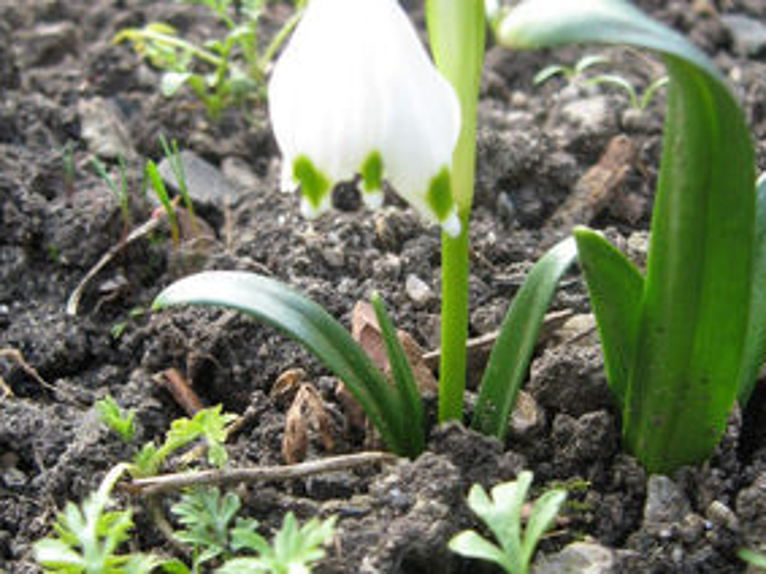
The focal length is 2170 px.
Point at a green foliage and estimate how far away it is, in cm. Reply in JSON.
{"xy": [694, 242], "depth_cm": 22.6}
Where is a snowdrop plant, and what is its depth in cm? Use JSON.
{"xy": [393, 142], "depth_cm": 20.4}
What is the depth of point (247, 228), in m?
0.295
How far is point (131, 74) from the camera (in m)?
0.333
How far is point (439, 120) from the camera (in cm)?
20.6
